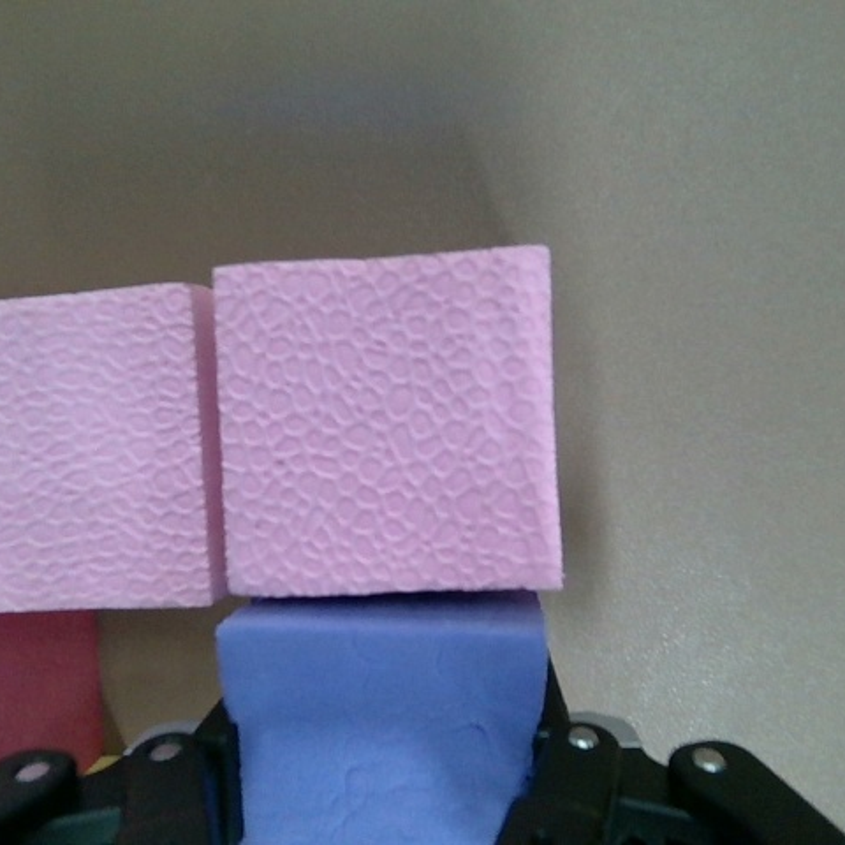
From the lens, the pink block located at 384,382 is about 0.120 meters away.
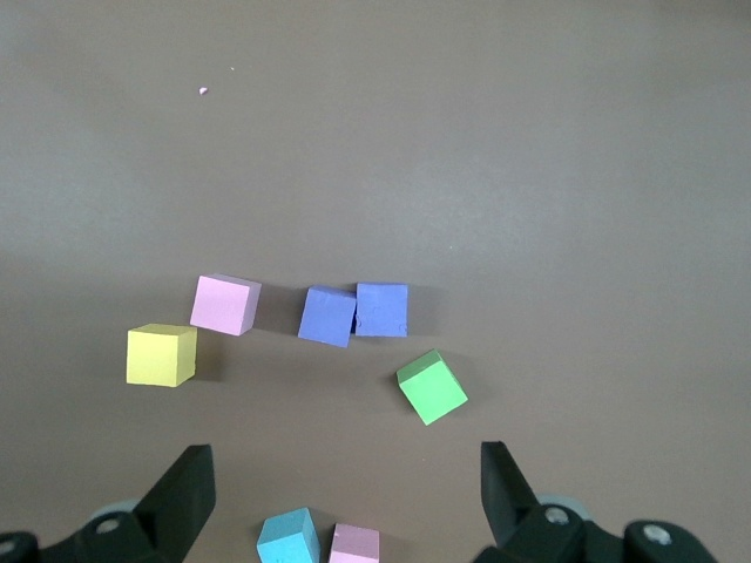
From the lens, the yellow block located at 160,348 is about 0.529 meters away.
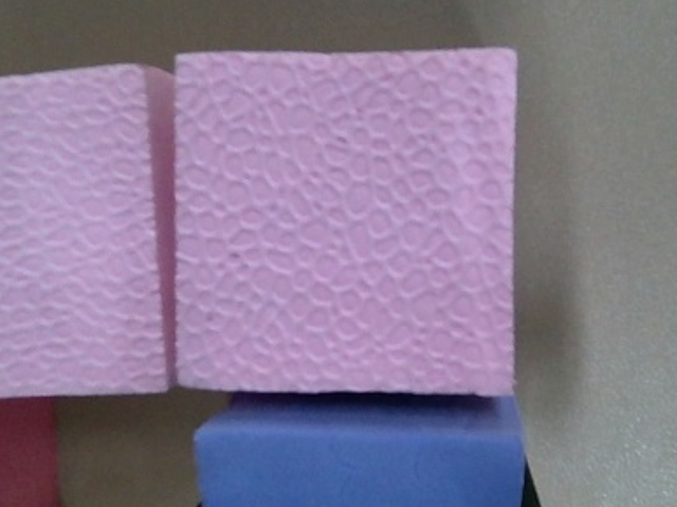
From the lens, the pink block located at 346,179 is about 0.118 meters away.
